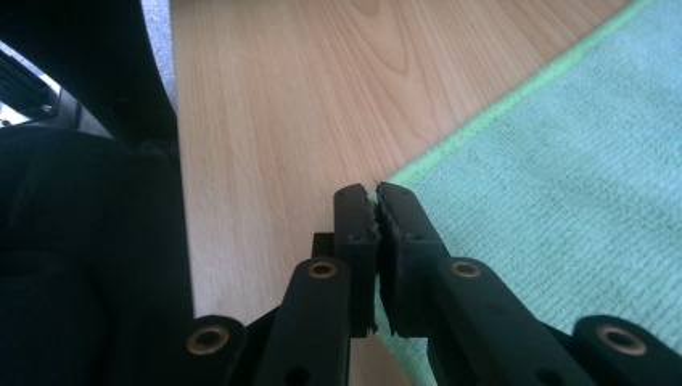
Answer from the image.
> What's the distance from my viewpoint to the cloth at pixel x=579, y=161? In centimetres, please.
12.4 centimetres
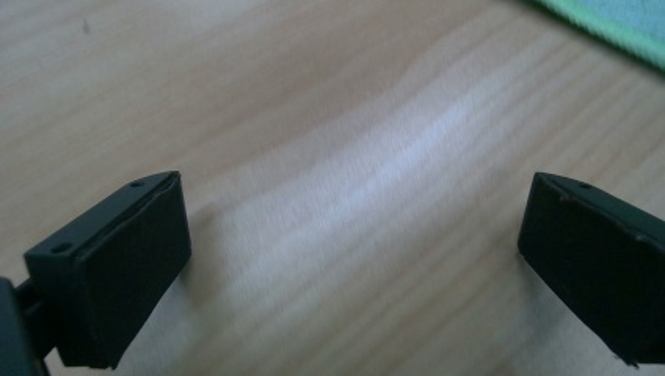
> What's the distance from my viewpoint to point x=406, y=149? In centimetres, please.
11.0 centimetres
